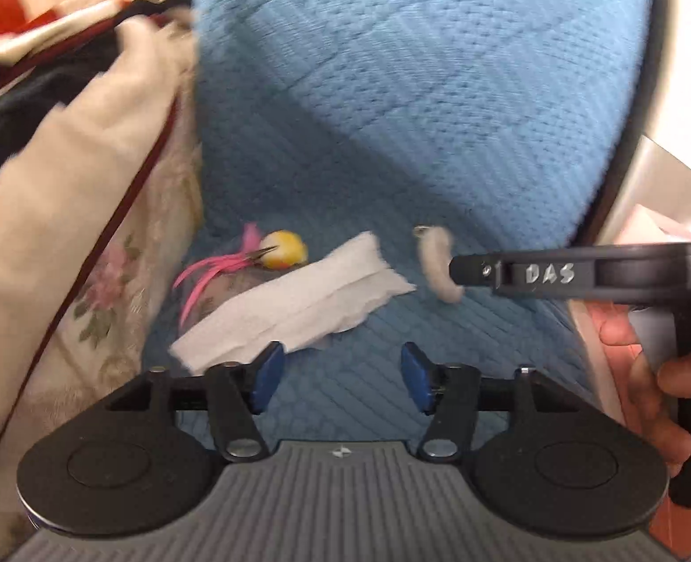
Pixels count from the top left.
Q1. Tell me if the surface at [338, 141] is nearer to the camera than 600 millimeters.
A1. yep

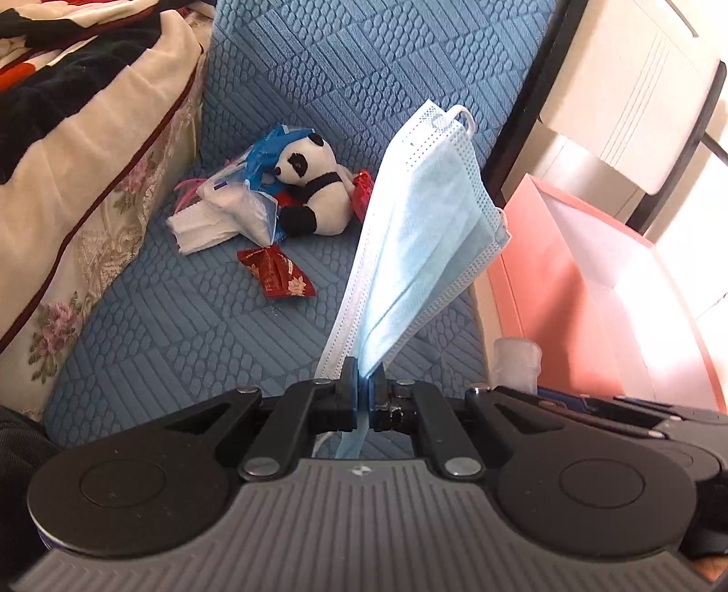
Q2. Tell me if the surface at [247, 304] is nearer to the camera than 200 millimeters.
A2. nope

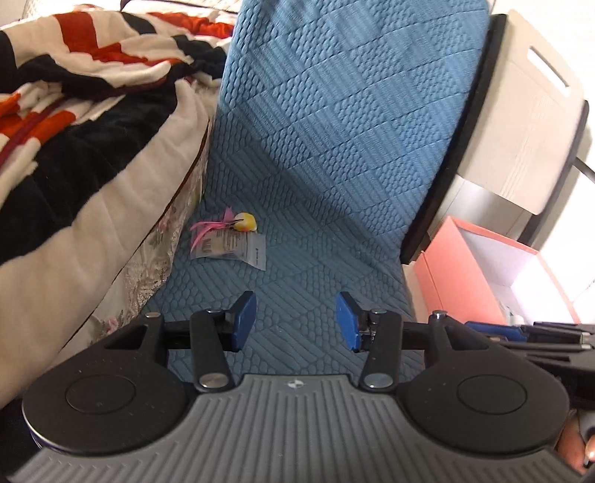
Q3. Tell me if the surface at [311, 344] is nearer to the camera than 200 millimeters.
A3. nope

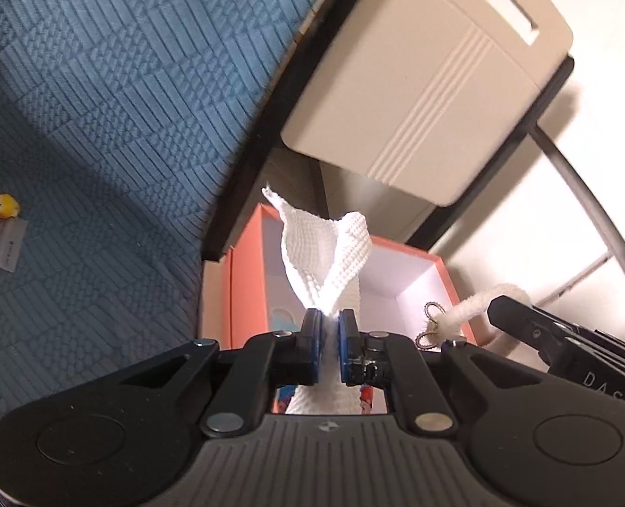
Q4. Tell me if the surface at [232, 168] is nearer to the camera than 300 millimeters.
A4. nope

